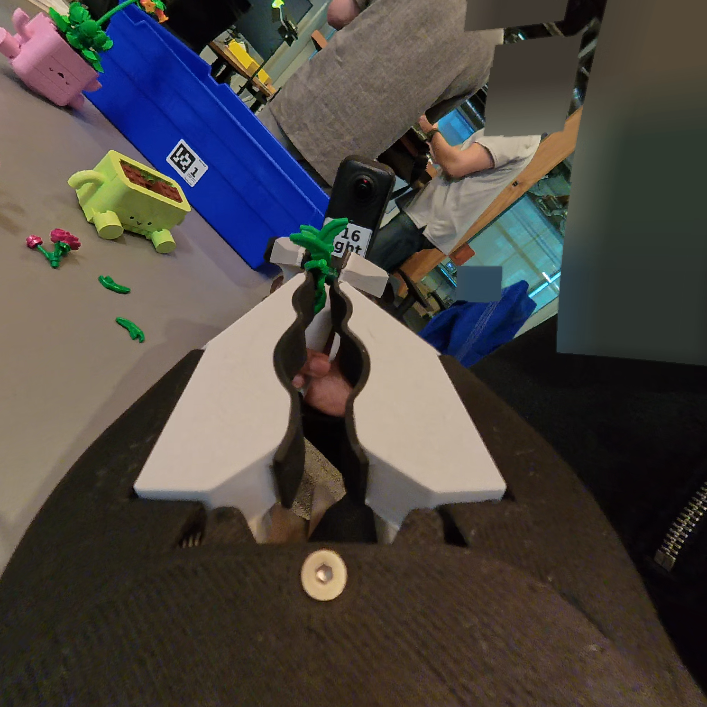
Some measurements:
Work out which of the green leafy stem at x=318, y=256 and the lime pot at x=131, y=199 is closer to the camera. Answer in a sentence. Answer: Of the green leafy stem at x=318, y=256 and the lime pot at x=131, y=199, nearest the camera position is the green leafy stem.
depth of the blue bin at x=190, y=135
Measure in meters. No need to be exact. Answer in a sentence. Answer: The blue bin at x=190, y=135 sits 0.37 m from the camera.
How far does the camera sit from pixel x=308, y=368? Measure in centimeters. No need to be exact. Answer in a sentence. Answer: Pixel x=308, y=368 appears at a camera distance of 24 cm.
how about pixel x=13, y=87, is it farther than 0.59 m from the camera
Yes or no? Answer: No.
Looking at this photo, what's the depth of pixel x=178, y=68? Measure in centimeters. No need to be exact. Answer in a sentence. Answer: In camera coordinates, pixel x=178, y=68 has a depth of 34 cm.
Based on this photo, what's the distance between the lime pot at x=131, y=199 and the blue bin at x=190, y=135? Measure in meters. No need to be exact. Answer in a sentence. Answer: The 3D distance between the lime pot at x=131, y=199 and the blue bin at x=190, y=135 comes to 0.17 m.
